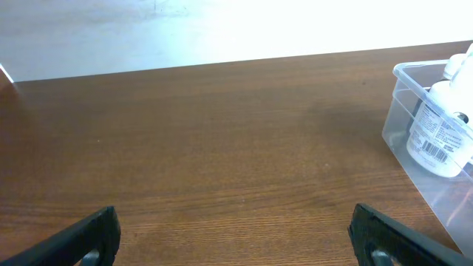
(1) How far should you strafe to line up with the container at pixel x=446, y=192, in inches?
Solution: right 7.9
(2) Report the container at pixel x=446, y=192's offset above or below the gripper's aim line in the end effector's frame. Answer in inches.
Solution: down 3.1
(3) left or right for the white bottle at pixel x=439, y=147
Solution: right
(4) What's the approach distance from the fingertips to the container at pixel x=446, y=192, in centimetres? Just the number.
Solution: 10.9
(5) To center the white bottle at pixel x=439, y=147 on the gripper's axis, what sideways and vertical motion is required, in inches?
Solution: right 7.9 and down 1.7
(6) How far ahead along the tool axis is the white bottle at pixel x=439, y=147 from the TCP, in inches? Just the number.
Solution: 5.3
